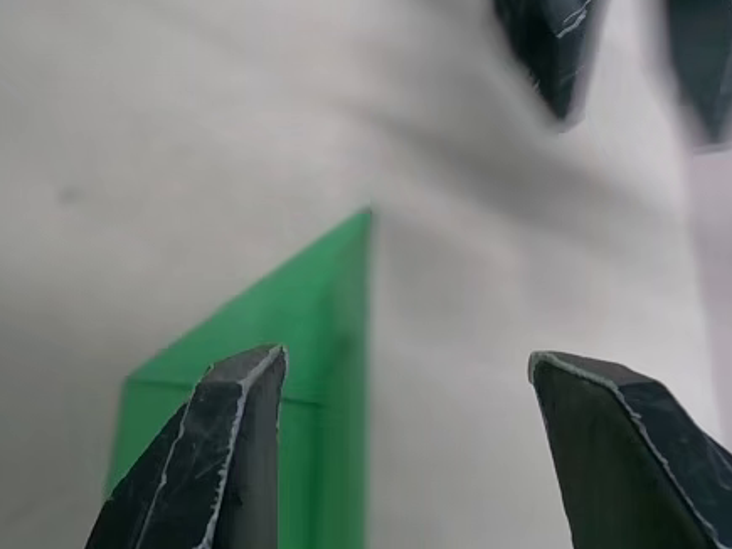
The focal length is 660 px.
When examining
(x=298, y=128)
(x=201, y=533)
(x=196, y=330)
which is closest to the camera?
(x=201, y=533)

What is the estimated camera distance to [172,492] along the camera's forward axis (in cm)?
6.4

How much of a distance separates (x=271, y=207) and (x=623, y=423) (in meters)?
0.15

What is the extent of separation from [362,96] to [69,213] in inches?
4.39

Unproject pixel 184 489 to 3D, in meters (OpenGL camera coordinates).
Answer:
(-0.018, -0.021, -0.064)

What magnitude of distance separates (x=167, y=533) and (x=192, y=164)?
0.491 feet

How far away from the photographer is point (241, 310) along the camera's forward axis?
18.4 cm

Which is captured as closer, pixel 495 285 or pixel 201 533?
pixel 201 533

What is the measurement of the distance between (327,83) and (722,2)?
4.98 inches

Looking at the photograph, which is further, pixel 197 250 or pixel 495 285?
pixel 495 285

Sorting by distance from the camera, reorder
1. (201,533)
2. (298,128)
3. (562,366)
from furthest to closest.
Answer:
(298,128) > (562,366) > (201,533)

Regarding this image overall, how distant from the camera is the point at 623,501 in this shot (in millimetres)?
71

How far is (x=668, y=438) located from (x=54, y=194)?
0.517 ft

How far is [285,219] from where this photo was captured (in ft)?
0.67

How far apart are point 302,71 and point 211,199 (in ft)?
0.21

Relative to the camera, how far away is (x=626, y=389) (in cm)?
7.4

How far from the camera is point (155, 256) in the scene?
179 millimetres

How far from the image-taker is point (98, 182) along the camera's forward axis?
0.18 metres

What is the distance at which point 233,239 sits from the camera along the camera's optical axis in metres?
0.19

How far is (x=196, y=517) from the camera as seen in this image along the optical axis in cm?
6.1

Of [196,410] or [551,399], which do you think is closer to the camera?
[196,410]

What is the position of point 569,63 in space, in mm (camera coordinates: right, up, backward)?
(37, 38, -120)

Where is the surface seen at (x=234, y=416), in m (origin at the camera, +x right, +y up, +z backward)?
(-0.014, -0.015, -0.071)
